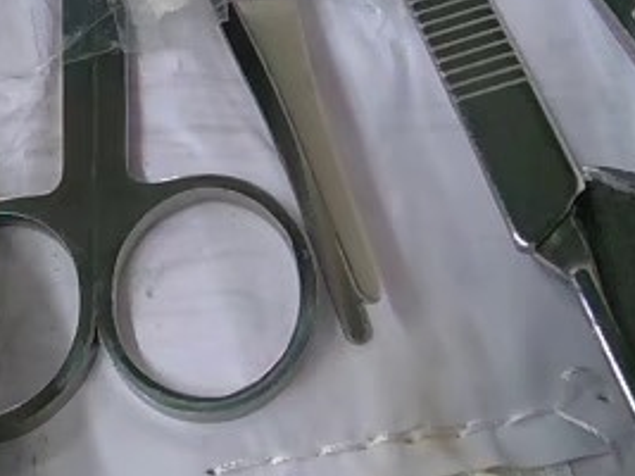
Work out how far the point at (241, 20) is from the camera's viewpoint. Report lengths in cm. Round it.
11 centimeters
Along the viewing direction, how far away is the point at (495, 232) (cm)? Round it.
11 centimeters
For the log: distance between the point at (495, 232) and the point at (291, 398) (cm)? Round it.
3 centimeters
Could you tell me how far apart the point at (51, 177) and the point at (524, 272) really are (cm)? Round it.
5 centimeters
